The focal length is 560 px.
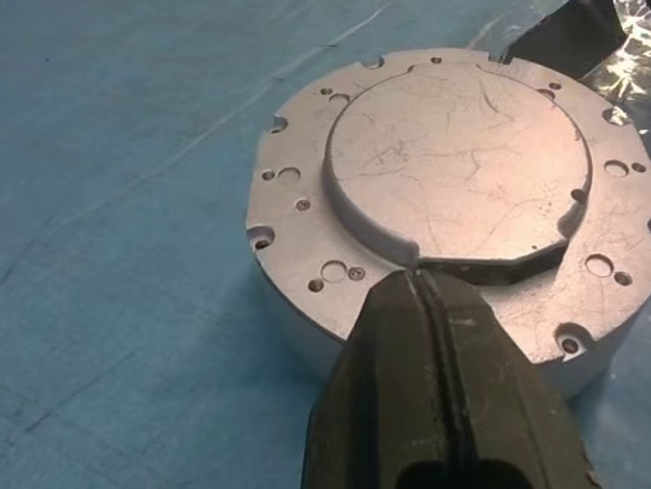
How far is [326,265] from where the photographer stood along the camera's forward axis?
0.372 feet

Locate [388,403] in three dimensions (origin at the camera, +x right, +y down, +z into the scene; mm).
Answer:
(7, 18, 63)

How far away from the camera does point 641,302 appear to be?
0.101 metres

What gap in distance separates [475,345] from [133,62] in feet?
0.770

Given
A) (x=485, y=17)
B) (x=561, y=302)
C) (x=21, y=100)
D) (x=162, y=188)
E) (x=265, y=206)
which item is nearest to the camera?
(x=561, y=302)

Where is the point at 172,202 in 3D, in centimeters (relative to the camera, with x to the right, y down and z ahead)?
(-5.0, -1.4, 18.4)

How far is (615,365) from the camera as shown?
13.3 centimetres

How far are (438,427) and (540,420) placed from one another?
0.012 m

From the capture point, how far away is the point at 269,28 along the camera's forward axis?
0.903 feet

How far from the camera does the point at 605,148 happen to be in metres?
0.125

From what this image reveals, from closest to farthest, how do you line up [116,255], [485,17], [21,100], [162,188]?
[116,255]
[162,188]
[21,100]
[485,17]

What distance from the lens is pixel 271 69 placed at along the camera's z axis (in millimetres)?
245

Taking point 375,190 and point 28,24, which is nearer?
point 375,190

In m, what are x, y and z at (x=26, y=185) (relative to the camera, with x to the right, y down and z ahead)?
(-0.103, -0.020, 0.195)

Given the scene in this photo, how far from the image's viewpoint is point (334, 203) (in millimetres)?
121

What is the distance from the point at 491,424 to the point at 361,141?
3.14 inches

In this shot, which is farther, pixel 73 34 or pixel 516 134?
pixel 73 34

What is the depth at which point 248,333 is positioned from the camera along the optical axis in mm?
146

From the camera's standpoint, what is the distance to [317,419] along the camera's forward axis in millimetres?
69

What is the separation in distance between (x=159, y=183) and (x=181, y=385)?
3.17 inches

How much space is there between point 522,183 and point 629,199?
0.078 feet

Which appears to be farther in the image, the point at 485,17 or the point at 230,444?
the point at 485,17

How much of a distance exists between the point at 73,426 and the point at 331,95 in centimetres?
10.1
